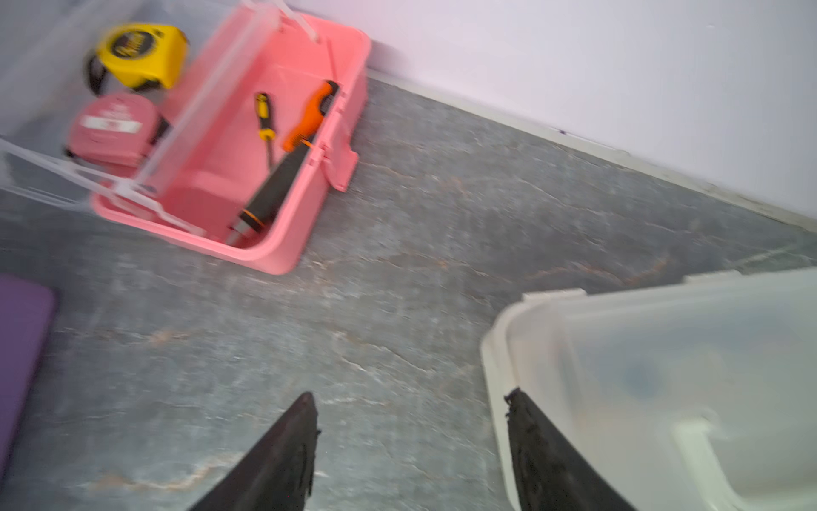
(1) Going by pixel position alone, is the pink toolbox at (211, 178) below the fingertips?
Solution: no
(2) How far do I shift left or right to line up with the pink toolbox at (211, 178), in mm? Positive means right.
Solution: -225
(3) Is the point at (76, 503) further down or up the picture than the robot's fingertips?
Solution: down
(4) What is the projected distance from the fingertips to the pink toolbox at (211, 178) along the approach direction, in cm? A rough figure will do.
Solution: 26
